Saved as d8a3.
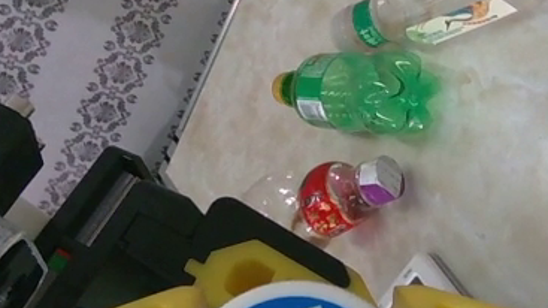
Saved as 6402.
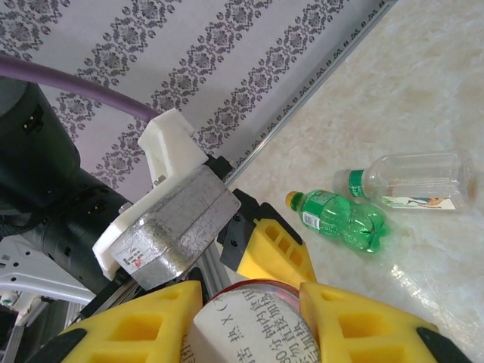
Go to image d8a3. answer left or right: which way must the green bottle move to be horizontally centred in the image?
left
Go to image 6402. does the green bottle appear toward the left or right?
right
